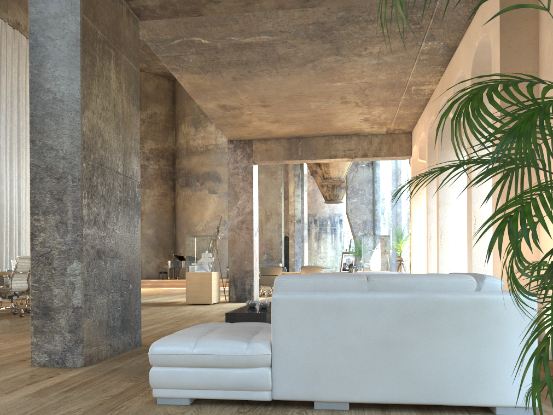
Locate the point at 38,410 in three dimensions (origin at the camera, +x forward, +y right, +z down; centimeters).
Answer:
(246, -128, 108)

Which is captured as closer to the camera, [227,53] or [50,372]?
[50,372]

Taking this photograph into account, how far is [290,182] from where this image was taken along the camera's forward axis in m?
17.7

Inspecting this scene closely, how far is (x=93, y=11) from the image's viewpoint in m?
4.16

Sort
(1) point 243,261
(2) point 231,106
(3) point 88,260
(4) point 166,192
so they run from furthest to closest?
(4) point 166,192
(1) point 243,261
(2) point 231,106
(3) point 88,260

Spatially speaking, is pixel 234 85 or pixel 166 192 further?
pixel 166 192

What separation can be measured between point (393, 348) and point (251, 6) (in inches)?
145

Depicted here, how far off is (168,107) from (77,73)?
2484 cm

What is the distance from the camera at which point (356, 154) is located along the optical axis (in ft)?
37.1

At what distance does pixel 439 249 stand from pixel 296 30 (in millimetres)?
4131

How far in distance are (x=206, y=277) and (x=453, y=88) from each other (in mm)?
6121

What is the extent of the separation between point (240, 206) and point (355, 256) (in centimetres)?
816

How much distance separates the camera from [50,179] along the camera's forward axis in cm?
383

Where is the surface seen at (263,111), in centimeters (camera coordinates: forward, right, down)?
(970, -26, -185)

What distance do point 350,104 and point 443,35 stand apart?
2.75m

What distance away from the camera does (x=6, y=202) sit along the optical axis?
15.3m

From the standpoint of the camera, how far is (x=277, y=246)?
59.9 feet

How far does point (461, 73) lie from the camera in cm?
699

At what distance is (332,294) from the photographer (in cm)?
252

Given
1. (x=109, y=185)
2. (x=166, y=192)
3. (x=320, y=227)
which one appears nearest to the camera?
(x=109, y=185)

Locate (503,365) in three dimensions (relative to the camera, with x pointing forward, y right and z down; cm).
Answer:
(235, 115, 80)

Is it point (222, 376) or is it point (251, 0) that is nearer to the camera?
point (222, 376)

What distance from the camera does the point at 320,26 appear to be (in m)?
6.49
